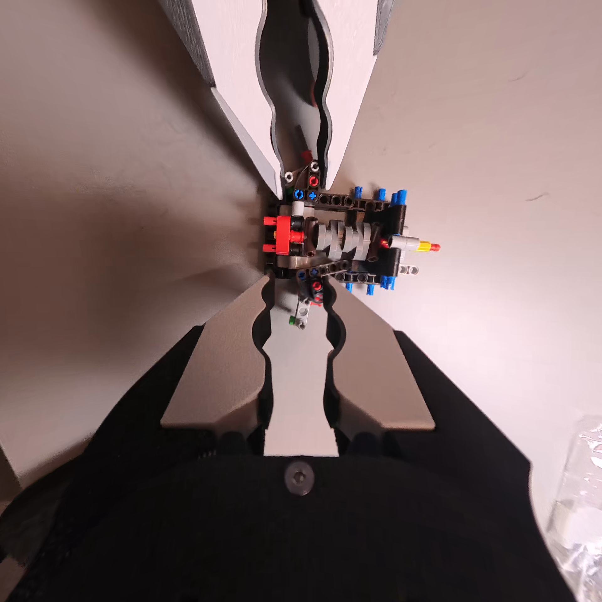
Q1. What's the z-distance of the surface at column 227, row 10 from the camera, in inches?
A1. 3.5 inches

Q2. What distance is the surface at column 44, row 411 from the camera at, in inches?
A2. 7.9 inches

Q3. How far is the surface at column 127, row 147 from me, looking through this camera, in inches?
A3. 6.3 inches

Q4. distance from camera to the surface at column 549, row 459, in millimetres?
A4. 237 millimetres

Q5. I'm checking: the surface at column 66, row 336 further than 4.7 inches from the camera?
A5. Yep

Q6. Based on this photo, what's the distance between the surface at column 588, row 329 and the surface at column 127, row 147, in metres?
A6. 0.369 metres

